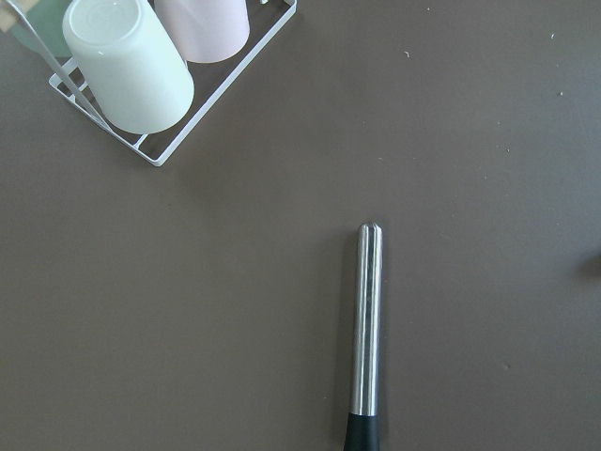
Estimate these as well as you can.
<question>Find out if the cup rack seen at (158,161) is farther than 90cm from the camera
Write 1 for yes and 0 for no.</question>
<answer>0</answer>
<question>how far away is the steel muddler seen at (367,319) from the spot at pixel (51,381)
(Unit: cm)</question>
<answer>28.4</answer>
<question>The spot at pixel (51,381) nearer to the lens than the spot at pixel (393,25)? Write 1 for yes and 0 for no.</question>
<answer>1</answer>
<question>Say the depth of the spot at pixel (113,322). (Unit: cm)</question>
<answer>39.4</answer>
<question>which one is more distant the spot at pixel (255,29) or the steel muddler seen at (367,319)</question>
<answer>spot at pixel (255,29)</answer>
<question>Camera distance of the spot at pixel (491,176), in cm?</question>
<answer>45.6</answer>
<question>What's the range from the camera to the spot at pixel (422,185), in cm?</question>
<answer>44.6</answer>
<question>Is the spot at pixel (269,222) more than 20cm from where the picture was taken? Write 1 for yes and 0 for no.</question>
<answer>1</answer>
